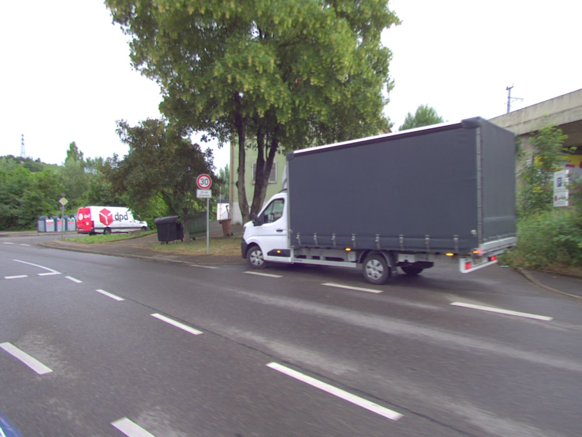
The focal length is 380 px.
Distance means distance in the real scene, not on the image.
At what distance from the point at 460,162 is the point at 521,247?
15.4 feet

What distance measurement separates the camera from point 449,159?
7293 millimetres

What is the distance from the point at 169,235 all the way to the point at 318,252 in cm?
1182

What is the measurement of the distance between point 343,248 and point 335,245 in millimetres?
630

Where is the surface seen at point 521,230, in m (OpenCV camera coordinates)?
(6.11, 0.32, 10.16)

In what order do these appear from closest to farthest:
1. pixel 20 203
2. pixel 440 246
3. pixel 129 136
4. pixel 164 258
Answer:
pixel 440 246 < pixel 164 258 < pixel 129 136 < pixel 20 203

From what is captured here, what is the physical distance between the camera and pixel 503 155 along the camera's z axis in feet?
25.8

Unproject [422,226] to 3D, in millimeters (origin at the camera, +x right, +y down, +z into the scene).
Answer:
(2654, 152, 7707)

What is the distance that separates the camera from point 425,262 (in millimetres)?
8658

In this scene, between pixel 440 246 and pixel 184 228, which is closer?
pixel 440 246

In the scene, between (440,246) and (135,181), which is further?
(135,181)

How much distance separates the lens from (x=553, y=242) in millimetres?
9492

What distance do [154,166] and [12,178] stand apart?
4918 cm

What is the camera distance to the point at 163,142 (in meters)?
18.7

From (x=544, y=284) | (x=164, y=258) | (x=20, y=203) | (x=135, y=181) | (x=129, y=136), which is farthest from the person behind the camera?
(x=20, y=203)

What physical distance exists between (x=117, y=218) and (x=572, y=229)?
34807mm

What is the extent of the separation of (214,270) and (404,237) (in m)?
5.83

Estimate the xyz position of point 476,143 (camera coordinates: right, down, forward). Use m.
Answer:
(3.35, -1.31, 6.90)

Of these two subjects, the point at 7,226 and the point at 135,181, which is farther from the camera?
the point at 7,226

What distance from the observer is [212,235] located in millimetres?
22267

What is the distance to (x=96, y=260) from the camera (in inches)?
629

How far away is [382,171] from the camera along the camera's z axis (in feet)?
27.2

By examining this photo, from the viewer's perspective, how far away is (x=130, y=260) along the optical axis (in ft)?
51.1
